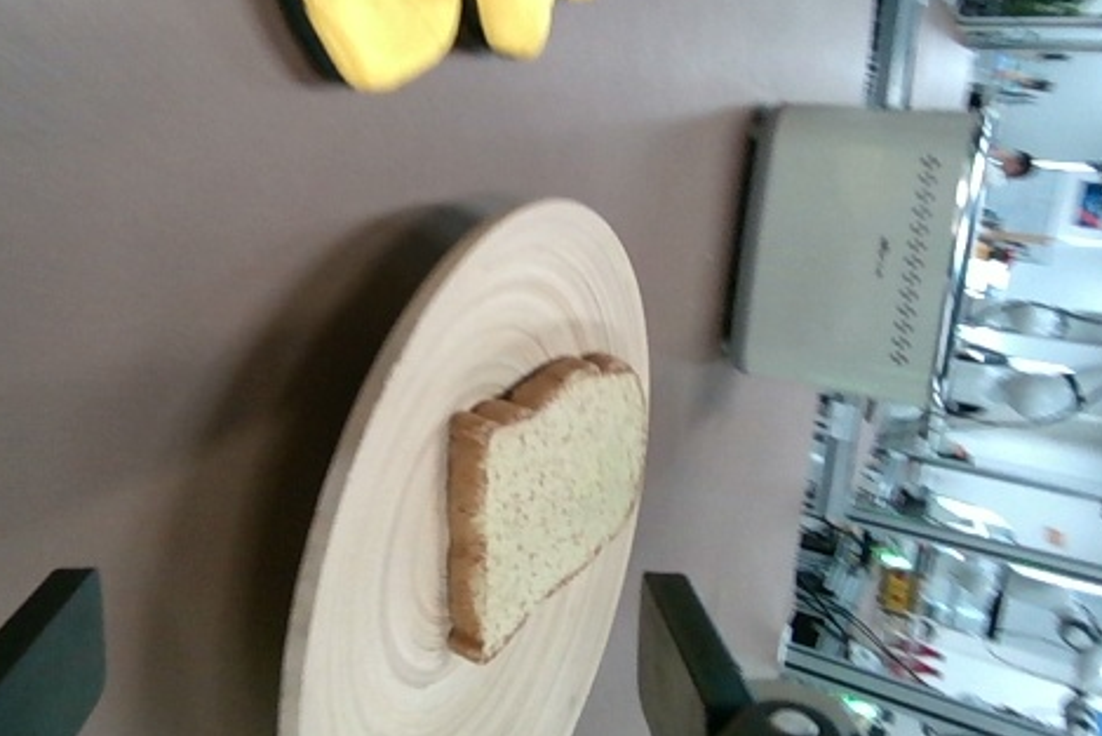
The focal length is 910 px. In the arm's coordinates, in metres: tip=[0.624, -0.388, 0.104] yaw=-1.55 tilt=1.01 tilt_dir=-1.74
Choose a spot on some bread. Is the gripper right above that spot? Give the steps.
Bread: pixel (543, 459)
Spot straight below the gripper: (4, 482)
Gap right in the image ≈ 0.210 m
Gap up in the image ≈ -0.068 m, ignoring height (the point only appears above the landing spot because of the viewpoint)
Image right, in the arm's axes = (cos(yaw), sin(yaw)) = (cos(-1.55), sin(-1.55)) = (0.021, -1.000)
Image up, in the arm's axes = (-sin(yaw), cos(yaw)) = (1.000, 0.021)
Move = gap right · image right + gap up · image up = 0.210 · (0.021, -1.000) + (-0.068) · (1.000, 0.021) = (-0.064, -0.211) m
New position = tip + move = (0.624, -0.388) + (-0.064, -0.211) = (0.560, -0.599) m
Length of the move = √((-0.064)² + (-0.211)²) = 0.220 m
Lined up (within 0.02 m)? 0.220 ≥ 0.02, so no
